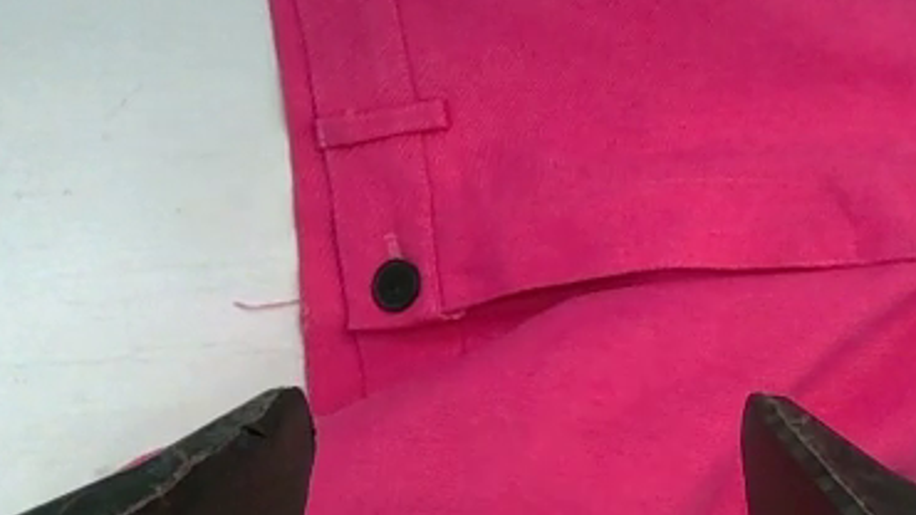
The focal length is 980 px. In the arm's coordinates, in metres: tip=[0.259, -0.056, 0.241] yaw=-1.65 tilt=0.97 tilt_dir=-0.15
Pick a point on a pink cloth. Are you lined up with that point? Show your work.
Pink cloth: at (882, 87)
Where the gripper would land if it went straight down: (494, 399)
Offset right in the picture ≈ 0.143 m
Offset up in the picture ≈ 0.115 m
Picture right, in the arm's axes = (cos(yaw), sin(yaw)) = (cos(-1.65), sin(-1.65)) = (-0.079, -0.997)
Picture up, in the arm's axes = (-sin(yaw), cos(yaw)) = (0.997, -0.079)
Move = offset right × picture right + offset up × picture up = 0.143 × (-0.079, -0.997) + 0.115 × (0.997, -0.079) = (0.103, -0.152) m
Goal = tip + move = (0.259, -0.056) + (0.103, -0.152) = (0.362, -0.208) m
Length of the move = √(0.103² + (-0.152)²) = 0.184 m
Lined up (within 0.02 m)? 0.184 ≥ 0.02, so no
